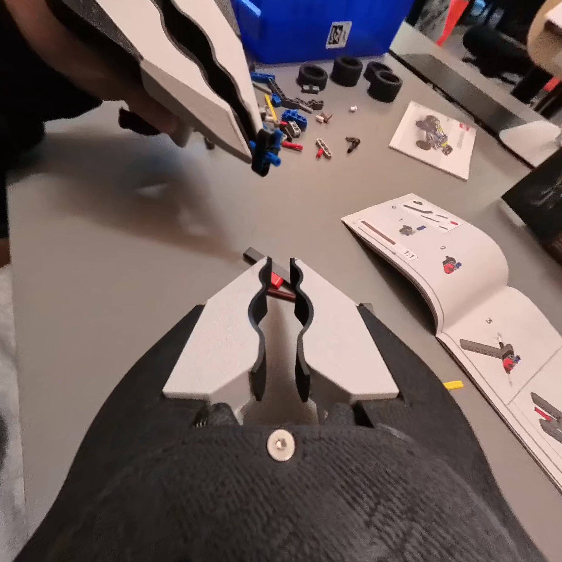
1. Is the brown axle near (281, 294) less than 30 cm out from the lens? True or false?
True.
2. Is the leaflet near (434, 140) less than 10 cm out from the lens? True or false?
False.
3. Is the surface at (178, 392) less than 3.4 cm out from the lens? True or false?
False.
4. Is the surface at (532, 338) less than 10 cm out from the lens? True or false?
False.
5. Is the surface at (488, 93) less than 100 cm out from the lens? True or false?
True.
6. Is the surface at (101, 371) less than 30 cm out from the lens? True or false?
True.
